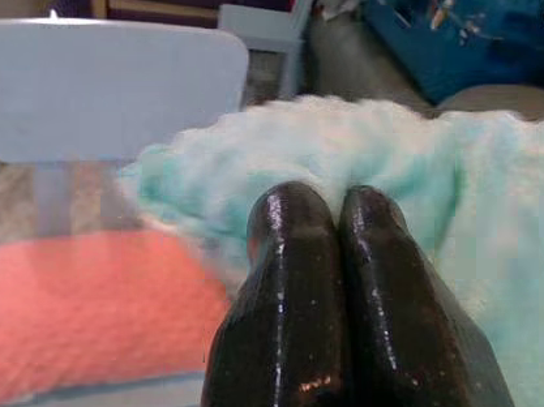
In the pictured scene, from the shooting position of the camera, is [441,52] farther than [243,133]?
Yes

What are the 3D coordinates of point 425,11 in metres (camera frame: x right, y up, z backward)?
(0.342, 0.427, -1.142)

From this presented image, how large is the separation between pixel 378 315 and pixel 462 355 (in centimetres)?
1.0

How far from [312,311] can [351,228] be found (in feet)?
0.08

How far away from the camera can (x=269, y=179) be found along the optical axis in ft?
0.36

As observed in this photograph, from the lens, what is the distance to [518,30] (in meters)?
0.92

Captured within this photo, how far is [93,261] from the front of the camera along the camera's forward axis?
75.0cm

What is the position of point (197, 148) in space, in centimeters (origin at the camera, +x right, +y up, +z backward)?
(-1.9, 1.4, -13.4)

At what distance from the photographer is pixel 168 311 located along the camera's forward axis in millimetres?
715

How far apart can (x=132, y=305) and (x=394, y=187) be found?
63.7 centimetres

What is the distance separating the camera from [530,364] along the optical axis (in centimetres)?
9.4

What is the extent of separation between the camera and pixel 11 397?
62.6cm

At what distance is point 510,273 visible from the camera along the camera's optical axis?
0.346ft

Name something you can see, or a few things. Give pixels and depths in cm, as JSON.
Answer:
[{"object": "pink seat cushion", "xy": [42, 318], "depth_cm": 65.7}]

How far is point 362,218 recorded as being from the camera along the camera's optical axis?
8.5cm

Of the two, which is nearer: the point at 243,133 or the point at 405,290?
the point at 405,290

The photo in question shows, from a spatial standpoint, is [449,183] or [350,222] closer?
[350,222]
